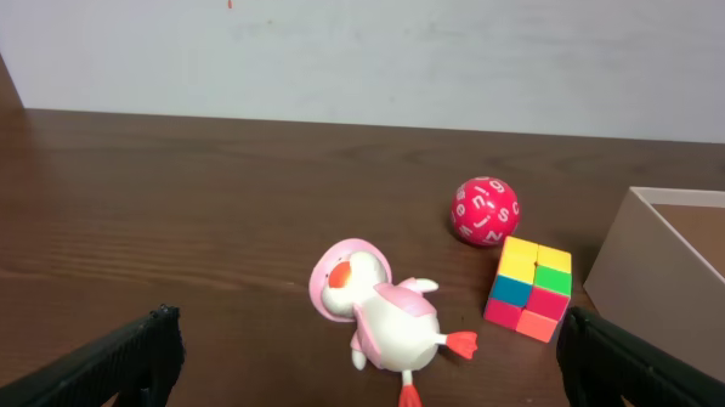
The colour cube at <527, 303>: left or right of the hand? Right.
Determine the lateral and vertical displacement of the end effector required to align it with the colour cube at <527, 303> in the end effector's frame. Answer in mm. Right 115 mm, down 122 mm.
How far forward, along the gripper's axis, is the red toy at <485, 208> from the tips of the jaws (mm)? 232 mm.
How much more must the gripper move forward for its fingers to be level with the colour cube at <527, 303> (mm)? 144 mm.
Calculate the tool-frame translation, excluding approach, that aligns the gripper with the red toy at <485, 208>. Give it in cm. Right 10.5 cm, down 9.4 cm.
